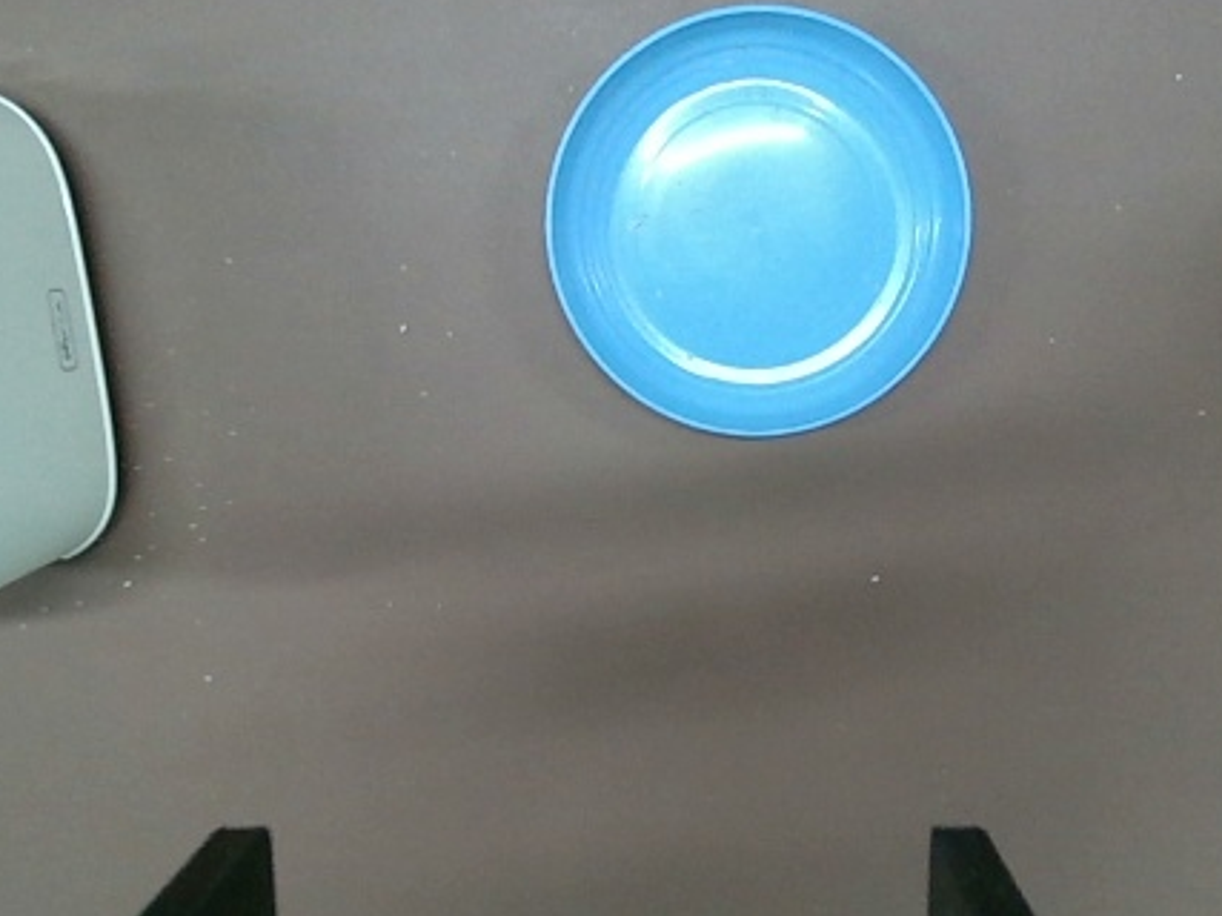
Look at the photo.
What distance is the blue plate at pixel <759, 204> from the camera at in cm? Leave out the unit.
=> 53.2
Any idea how wide the blue plate at pixel <759, 204> is in cm? Leave out the unit.
=> 19.9
